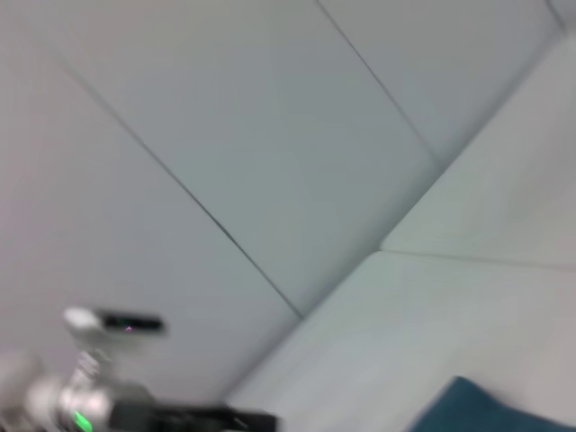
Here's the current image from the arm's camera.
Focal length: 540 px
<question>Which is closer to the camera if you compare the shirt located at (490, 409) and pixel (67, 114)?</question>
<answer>shirt located at (490, 409)</answer>
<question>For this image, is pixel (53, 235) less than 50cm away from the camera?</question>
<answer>nope</answer>
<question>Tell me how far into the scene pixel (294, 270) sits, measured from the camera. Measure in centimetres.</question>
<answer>92.0</answer>
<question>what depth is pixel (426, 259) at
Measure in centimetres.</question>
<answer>79.6</answer>
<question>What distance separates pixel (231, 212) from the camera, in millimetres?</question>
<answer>876</answer>
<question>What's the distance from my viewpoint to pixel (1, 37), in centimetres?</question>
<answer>74.7</answer>
